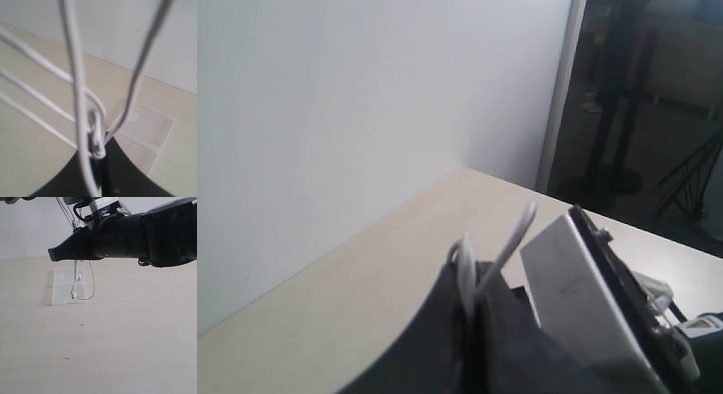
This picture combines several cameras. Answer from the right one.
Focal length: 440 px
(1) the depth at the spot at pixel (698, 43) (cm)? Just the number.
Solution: 310.9
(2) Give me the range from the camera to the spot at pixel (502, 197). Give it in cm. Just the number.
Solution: 92.9
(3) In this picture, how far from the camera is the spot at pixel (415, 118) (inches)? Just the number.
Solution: 31.1
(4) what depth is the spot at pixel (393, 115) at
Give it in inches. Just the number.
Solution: 28.8
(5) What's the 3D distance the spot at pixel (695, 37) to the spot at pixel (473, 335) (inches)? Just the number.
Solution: 142.1
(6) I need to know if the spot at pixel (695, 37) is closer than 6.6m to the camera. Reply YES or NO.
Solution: YES
